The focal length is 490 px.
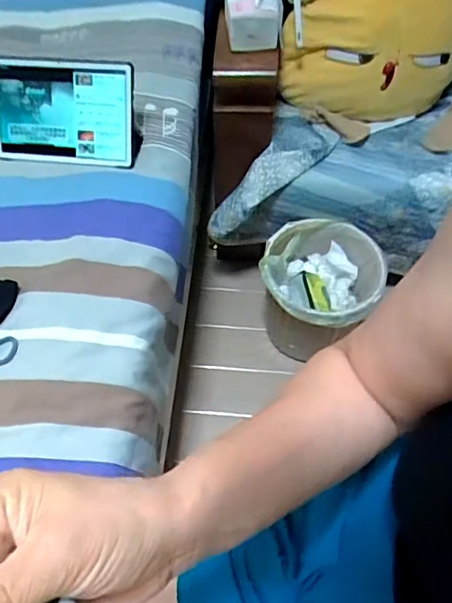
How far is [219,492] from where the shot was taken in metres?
0.242

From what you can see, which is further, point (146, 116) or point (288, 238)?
point (288, 238)

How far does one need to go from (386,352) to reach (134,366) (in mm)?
398

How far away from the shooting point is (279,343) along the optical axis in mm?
1242

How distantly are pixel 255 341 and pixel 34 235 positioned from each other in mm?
625

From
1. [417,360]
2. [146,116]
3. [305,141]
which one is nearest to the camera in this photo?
[417,360]

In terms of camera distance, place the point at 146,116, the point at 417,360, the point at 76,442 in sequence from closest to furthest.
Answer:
the point at 417,360
the point at 76,442
the point at 146,116

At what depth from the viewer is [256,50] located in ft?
3.050

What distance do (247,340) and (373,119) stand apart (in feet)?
2.012

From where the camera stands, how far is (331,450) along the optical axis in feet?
1.039

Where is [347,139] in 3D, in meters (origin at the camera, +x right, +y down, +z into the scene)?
(0.272, -0.365, 1.103)

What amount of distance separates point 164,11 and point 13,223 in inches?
26.00

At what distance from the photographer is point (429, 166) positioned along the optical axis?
41.61 inches

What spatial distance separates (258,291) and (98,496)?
1142mm

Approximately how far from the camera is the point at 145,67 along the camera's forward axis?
0.991m

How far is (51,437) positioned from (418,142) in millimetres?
983

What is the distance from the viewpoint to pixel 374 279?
113.9 centimetres

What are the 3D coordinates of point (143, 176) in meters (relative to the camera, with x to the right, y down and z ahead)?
(-0.133, -0.203, 0.790)

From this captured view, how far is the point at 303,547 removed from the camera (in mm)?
433

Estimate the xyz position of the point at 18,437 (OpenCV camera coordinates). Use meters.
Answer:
(-0.239, 0.156, 0.565)

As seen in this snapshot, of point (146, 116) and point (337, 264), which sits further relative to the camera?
point (337, 264)

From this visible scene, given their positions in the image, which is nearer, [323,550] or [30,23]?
[323,550]

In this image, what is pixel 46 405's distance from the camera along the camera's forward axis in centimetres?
60.2
